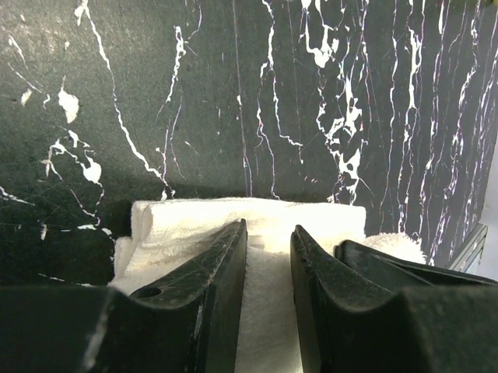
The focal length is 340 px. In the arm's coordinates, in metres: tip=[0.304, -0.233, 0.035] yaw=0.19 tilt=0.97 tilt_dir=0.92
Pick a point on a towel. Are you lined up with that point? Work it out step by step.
Towel: at (174, 224)
Where the gripper would land if it went straight down: (255, 227)
Error right in the image ~ -0.037 m
Error up in the image ~ 0.011 m
Image right, in the arm's axes = (cos(yaw), sin(yaw)) = (cos(0.19), sin(0.19)) = (0.982, 0.189)
Image up, in the arm's axes = (-sin(yaw), cos(yaw)) = (-0.189, 0.982)
Move = error right * image right + error up * image up = -0.037 * (0.982, 0.189) + 0.011 * (-0.189, 0.982) = (-0.038, 0.004) m
New position = tip + move = (0.304, -0.233) + (-0.038, 0.004) = (0.266, -0.229) m
Length of the move = sqrt((-0.038)**2 + 0.004**2) = 0.038 m
Lined up (within 0.02 m)? 0.038 >= 0.02, so no
